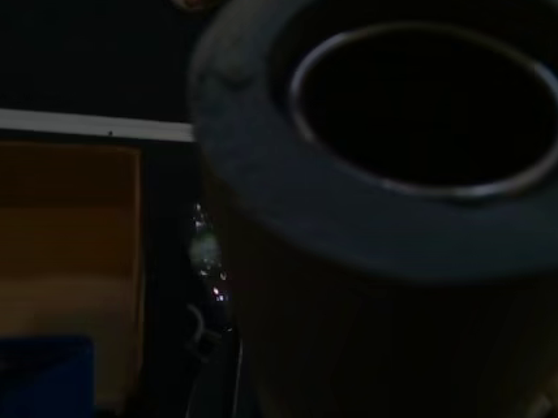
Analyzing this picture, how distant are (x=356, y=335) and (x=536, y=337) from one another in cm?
1.5

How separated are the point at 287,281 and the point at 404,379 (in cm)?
1.5

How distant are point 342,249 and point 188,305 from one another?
2.362 feet

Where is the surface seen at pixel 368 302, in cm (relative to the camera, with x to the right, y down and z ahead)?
(0.7, 0.7, 4.2)

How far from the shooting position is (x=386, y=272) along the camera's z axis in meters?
0.040

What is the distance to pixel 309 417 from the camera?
58mm

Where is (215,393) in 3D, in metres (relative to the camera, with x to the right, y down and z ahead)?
(-0.009, 0.025, 0.072)

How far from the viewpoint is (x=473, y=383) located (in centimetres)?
4.8

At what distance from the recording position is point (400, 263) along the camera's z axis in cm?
4.0

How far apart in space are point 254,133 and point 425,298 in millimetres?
19

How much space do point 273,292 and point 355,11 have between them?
0.098ft

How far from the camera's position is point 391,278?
40 mm

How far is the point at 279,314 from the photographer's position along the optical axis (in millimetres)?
48

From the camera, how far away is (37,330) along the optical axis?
692 millimetres

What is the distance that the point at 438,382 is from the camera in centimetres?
4.8

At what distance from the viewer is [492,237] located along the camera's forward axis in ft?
0.133

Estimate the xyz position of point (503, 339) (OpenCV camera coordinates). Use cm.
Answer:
(1.9, 1.1, 4.3)
